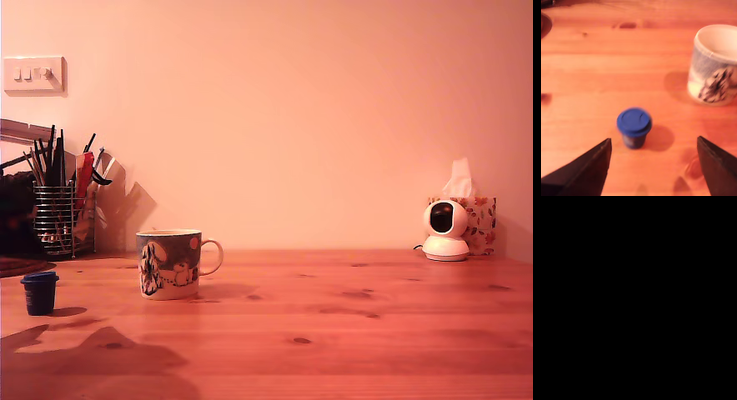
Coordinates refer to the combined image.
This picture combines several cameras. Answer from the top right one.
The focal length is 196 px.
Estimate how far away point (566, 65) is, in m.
0.290
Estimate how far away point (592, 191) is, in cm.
9.6
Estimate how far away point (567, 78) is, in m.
0.270
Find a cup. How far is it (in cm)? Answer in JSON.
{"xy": [725, 63], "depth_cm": 21.8}
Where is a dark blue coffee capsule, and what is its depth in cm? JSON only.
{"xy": [634, 126], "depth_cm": 17.6}
